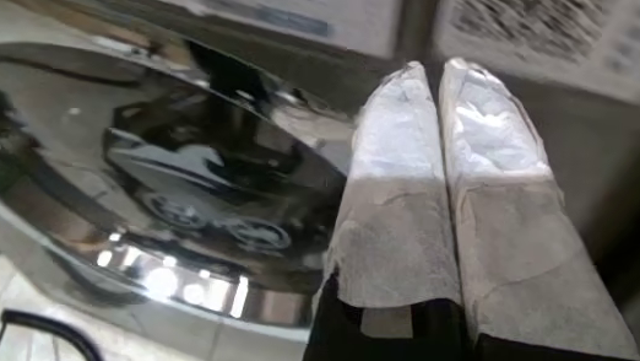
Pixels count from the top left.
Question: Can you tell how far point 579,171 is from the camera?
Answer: about 43.5 cm

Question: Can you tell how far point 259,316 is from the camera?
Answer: about 82.9 cm

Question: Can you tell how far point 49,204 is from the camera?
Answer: about 76.5 cm

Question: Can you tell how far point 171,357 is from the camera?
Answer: about 119.2 cm

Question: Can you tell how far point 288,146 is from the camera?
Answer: about 53.8 cm

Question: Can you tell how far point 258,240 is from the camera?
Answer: about 69.7 cm

